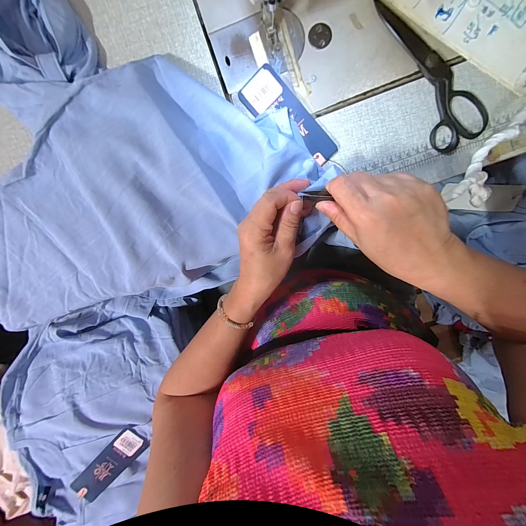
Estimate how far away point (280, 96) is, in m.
0.265
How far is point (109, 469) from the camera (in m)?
0.374
